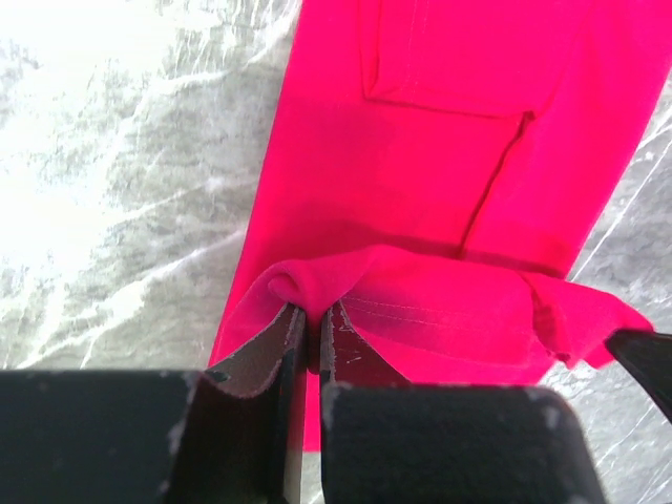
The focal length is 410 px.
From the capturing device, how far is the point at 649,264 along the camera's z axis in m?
0.323

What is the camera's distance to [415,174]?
8.37 inches

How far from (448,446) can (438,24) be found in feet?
0.646

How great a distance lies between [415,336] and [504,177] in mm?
101

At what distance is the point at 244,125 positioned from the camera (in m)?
0.181

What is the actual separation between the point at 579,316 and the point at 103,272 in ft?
0.783

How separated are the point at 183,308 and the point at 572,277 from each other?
0.871ft

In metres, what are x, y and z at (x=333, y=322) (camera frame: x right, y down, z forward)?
(0.000, 0.019, 0.112)

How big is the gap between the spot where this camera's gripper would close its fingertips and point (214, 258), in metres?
0.073

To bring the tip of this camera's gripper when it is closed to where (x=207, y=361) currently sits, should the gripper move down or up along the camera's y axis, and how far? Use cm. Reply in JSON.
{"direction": "down", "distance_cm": 3.9}

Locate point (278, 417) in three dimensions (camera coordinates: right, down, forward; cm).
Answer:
(-0.8, 2.3, 5.9)

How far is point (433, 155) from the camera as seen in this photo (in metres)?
0.212

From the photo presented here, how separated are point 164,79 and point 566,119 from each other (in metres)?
0.205

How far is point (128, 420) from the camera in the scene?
1.24 inches

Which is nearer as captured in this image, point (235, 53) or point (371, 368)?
point (371, 368)

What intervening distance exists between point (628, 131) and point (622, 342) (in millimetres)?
121

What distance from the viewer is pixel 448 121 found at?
0.678ft

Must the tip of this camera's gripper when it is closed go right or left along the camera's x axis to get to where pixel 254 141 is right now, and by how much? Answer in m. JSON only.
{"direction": "left", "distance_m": 0.030}

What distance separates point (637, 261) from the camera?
31.7 cm

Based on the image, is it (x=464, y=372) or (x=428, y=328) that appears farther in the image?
(x=464, y=372)

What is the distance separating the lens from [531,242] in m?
0.251

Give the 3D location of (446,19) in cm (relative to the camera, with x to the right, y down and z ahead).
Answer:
(5.1, -10.6, 18.4)

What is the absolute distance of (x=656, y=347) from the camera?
21.5cm

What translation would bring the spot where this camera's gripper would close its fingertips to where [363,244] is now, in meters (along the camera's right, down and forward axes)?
(0.021, -0.023, 0.068)

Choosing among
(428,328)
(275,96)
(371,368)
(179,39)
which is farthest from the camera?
(428,328)

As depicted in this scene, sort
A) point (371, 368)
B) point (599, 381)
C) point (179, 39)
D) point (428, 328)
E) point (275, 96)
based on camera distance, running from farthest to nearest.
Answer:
1. point (599, 381)
2. point (428, 328)
3. point (275, 96)
4. point (179, 39)
5. point (371, 368)

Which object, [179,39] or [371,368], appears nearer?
[371,368]
